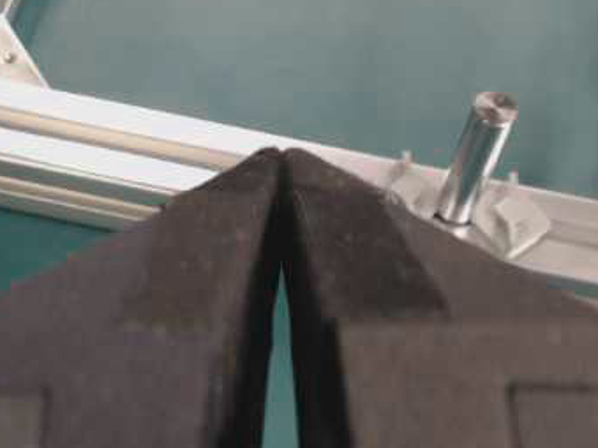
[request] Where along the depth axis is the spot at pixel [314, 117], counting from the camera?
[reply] 15 inches.
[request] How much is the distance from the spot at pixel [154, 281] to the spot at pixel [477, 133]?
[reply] 9 inches.
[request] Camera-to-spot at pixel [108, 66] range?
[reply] 15 inches.
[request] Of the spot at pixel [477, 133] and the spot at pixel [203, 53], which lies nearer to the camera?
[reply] The spot at pixel [477, 133].
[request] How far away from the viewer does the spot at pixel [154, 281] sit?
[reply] 4 inches.
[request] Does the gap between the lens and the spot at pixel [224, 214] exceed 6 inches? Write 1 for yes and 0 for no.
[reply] 0
